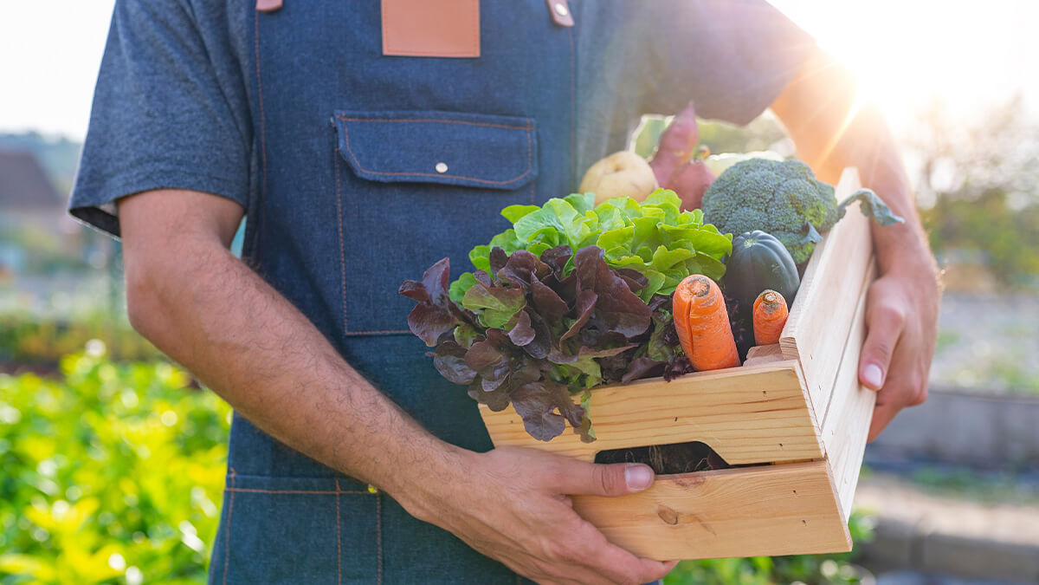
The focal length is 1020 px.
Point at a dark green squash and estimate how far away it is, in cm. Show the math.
Position in the image: (759, 269)
Opposite edges: (728, 258), (800, 282)
Size in pixels = sqrt((800 - 728)**2 + (282 - 258)**2) = 76 px
Actual size ~ 6.8 cm
Depth = focal length * actual size / size in pixels = 1020 * 6.8 / 76 = 91.3 cm
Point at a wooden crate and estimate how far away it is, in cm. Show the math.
Position in the image: (748, 428)
Opposite edges: (617, 543), (873, 278)
Size in pixels = sqrt((873 - 617)**2 + (543 - 278)**2) = 368 px
Actual size ~ 32.9 cm
Depth = focal length * actual size / size in pixels = 1020 * 32.9 / 368 = 91.2 cm
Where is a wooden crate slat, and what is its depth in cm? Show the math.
Position in the image: (692, 414)
Opposite edges: (487, 424), (810, 412)
Size in pixels = sqrt((810 - 487)**2 + (424 - 412)**2) = 323 px
Actual size ~ 28.1 cm
Depth = focal length * actual size / size in pixels = 1020 * 28.1 / 323 = 88.7 cm
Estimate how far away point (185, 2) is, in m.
1.08
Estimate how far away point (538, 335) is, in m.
0.90
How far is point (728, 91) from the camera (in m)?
1.27
